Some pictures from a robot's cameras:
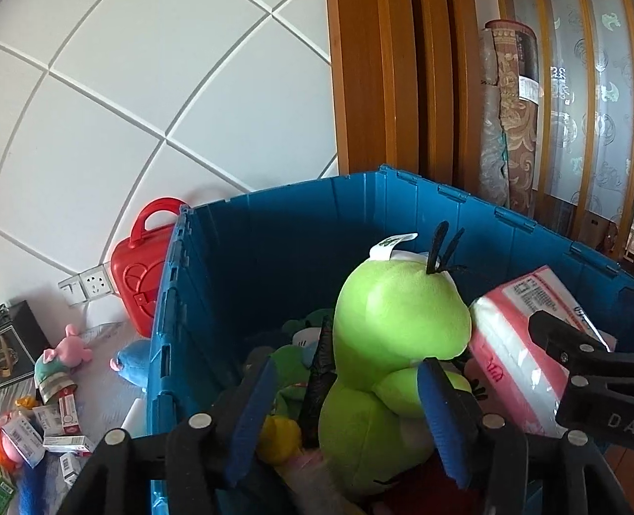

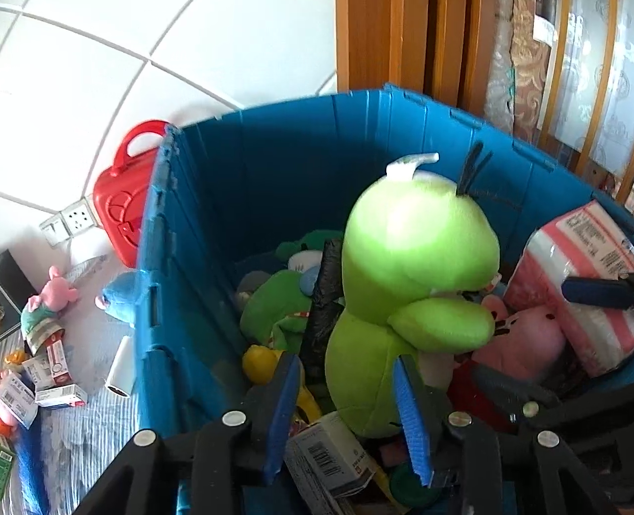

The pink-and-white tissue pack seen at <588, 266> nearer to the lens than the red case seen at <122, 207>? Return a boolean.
True

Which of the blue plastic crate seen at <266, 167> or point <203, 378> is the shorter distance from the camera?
Weighing the blue plastic crate seen at <266, 167> against point <203, 378> for camera distance, the nearer is point <203, 378>.

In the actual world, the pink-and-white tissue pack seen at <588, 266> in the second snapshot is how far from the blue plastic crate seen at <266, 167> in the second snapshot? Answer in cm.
The Euclidean distance from the pink-and-white tissue pack seen at <588, 266> in the second snapshot to the blue plastic crate seen at <266, 167> in the second snapshot measures 48.5 cm.

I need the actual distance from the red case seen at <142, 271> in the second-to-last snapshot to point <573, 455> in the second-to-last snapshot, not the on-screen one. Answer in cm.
The straight-line distance between the red case seen at <142, 271> in the second-to-last snapshot and point <573, 455> in the second-to-last snapshot is 68.2 cm.

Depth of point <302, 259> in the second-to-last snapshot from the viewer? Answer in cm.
The camera is separated from point <302, 259> in the second-to-last snapshot by 59.6 cm.

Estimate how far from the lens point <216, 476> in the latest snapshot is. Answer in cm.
Point <216, 476> in the latest snapshot lies at roughly 5.3 cm from the camera.

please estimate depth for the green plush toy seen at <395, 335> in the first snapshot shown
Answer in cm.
The green plush toy seen at <395, 335> in the first snapshot shown appears at a camera distance of 18.8 cm.

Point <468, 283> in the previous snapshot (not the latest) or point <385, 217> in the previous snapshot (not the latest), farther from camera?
Comparing point <385, 217> in the previous snapshot (not the latest) and point <468, 283> in the previous snapshot (not the latest), the more distant object is point <385, 217> in the previous snapshot (not the latest).

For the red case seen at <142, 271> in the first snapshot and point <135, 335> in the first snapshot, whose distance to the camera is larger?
Comparing the red case seen at <142, 271> in the first snapshot with point <135, 335> in the first snapshot, the object at greater depth is point <135, 335> in the first snapshot.

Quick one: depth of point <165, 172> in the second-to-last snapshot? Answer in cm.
The depth of point <165, 172> in the second-to-last snapshot is 66.7 cm.

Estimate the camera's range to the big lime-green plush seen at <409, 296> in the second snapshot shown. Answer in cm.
In camera coordinates, the big lime-green plush seen at <409, 296> in the second snapshot shown has a depth of 18.5 cm.

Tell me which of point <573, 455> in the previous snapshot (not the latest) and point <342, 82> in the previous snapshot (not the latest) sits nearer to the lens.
Between point <573, 455> in the previous snapshot (not the latest) and point <342, 82> in the previous snapshot (not the latest), the one closer to the camera is point <573, 455> in the previous snapshot (not the latest).

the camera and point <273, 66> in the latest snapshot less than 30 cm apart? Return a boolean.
False

